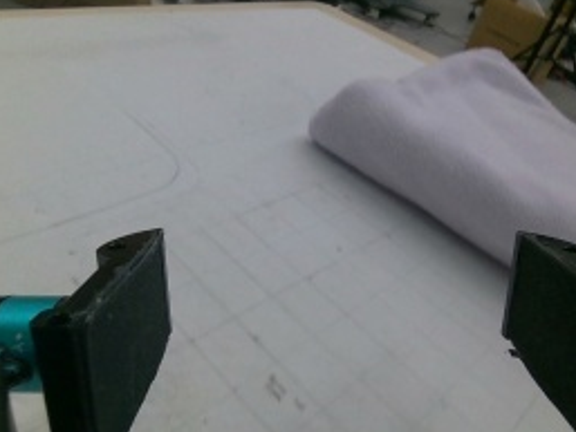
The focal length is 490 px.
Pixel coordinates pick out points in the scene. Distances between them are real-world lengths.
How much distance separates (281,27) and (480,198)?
325 mm

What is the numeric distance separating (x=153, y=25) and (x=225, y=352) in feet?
1.081

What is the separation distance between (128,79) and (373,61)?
0.238 m

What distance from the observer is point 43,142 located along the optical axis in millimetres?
247

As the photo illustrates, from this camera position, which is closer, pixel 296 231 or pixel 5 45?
pixel 296 231

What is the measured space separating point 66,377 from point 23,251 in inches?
5.70

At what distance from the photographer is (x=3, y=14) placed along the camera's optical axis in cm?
36.6

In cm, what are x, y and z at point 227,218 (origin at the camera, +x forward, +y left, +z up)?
(23.0, 2.8, -0.1)

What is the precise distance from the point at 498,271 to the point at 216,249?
0.141m

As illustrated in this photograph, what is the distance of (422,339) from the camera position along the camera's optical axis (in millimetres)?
195

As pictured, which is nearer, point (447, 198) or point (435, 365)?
point (435, 365)

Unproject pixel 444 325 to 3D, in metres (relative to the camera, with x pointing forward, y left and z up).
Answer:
(0.204, -0.067, -0.047)

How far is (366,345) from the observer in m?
0.186

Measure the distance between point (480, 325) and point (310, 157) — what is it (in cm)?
13.7

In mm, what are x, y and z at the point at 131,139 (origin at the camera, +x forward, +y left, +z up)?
(266, 85, 41)

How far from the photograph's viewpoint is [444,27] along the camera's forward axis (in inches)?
132.06

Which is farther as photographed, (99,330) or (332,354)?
(332,354)

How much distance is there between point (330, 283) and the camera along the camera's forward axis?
21.0 centimetres

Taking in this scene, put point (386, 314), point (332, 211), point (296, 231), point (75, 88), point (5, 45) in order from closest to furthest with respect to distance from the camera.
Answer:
point (386, 314) → point (296, 231) → point (332, 211) → point (75, 88) → point (5, 45)

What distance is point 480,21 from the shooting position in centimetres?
284.5

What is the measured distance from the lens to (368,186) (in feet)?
0.919

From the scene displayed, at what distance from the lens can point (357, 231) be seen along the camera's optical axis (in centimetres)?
24.3

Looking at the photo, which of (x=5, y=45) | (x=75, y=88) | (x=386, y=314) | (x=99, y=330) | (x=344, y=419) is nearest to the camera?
(x=99, y=330)
